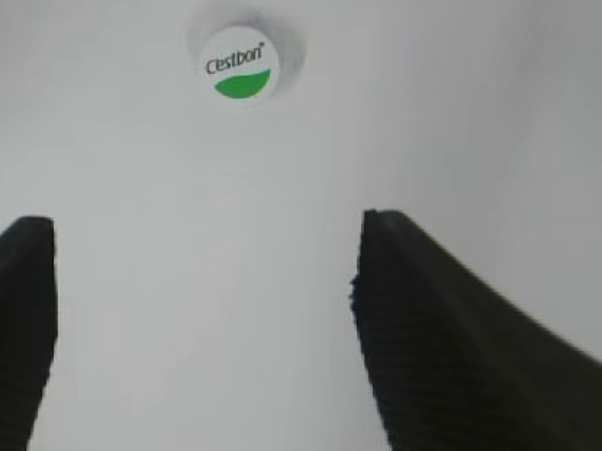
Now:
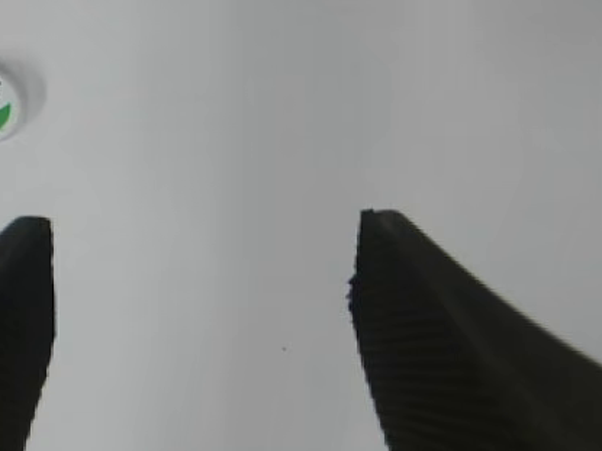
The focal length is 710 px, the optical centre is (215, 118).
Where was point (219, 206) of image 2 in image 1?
[480, 223]
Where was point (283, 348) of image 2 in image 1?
hidden
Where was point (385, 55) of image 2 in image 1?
out of view
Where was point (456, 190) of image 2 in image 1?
out of view
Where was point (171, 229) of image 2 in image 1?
hidden
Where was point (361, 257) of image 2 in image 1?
on the gripper
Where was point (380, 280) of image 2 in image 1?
on the gripper
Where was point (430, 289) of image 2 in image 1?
on the gripper
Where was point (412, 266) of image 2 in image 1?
on the gripper
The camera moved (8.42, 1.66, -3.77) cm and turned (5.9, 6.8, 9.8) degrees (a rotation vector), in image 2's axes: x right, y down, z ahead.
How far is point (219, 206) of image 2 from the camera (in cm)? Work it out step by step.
Same point in image 1: (480, 223)
Lens distortion: small
With the camera's turn undone = (480, 223) rotated by (-5.9, -6.8, -9.8) degrees = (411, 254)
Parallax in x = 411 - 219 = 192 px
Pixels from centre = 411 - 215 = 196 px
Depth = (focal length * move right - pixels from centre * move ahead) / parallax = (710 * 8.42 - 196 * (-3.77)) / 192 = (5978.2 - (-738.92)) / 192 = 6717.12 / 192 = 35.0 cm
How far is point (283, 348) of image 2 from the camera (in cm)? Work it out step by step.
Same point in image 1: hidden, so can't triangulate
Depth: about 35.0 cm
